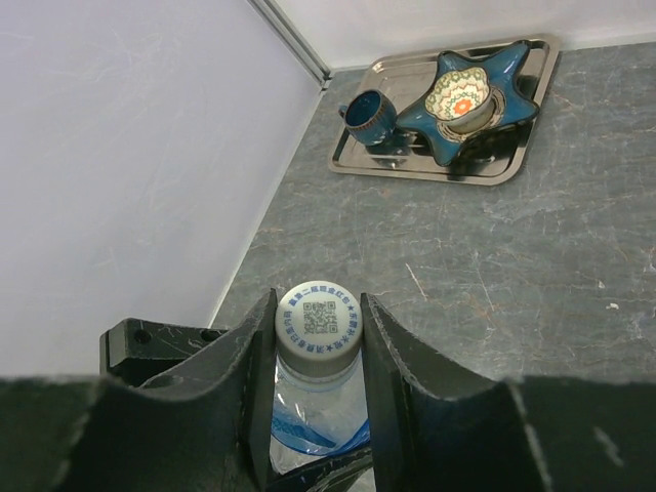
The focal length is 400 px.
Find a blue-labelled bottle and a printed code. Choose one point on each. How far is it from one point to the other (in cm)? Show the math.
Blue-labelled bottle: at (320, 420), depth: about 14.9 cm
Printed code: at (320, 317), depth: about 13.2 cm
Difference in the image plane: about 4.2 cm
Depth difference = 14.9 - 13.2 = 1.7 cm
Straight-line distance = sqrt(difference in the image plane^2 + depth difference^2) = sqrt(4.2^2 + 1.7^2) = 4.5 cm
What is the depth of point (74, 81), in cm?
60.0
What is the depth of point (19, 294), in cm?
60.5
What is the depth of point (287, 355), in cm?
12.7
